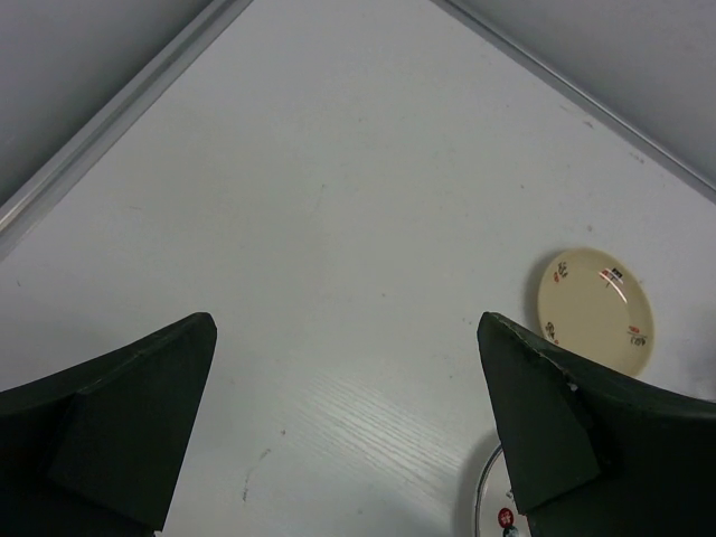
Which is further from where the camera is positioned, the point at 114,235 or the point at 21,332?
the point at 114,235

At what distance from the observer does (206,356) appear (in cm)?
14.3

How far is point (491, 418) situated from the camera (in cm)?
41.1

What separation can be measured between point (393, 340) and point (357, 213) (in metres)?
0.129

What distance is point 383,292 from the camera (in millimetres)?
416

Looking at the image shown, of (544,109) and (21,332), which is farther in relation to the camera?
(544,109)

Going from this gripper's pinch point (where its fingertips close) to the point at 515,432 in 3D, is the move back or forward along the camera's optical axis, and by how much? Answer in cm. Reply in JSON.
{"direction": "back", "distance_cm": 3.5}

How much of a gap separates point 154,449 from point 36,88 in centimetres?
40.1

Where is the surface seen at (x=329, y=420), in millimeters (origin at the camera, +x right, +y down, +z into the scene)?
(-27, 123, 370)

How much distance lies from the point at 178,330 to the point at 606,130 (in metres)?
0.611

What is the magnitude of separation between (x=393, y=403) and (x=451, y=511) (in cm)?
10.5

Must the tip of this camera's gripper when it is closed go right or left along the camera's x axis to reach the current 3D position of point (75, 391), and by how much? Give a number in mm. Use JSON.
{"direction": "left", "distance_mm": 48}

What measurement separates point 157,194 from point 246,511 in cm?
27.5

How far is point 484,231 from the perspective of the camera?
468 millimetres

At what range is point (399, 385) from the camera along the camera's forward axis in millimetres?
395

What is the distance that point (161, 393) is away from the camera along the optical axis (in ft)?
0.363

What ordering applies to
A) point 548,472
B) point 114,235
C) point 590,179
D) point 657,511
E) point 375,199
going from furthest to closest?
point 590,179, point 375,199, point 114,235, point 548,472, point 657,511

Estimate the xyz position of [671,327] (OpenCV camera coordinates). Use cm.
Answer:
(36.2, 6.1, 50.3)

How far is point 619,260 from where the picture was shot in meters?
0.509

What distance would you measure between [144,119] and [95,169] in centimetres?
6.5

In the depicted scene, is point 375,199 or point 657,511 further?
point 375,199

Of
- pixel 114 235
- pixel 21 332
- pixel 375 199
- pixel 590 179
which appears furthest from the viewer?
pixel 590 179

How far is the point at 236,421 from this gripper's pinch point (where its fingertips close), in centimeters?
24.4

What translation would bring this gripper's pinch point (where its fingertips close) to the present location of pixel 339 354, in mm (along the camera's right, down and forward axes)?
(-13, 54, 239)

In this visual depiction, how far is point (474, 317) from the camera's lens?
0.436 meters

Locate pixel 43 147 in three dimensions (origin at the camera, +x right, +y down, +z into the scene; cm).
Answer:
(-29.6, -11.9, 40.2)

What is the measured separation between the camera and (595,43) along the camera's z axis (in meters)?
0.542
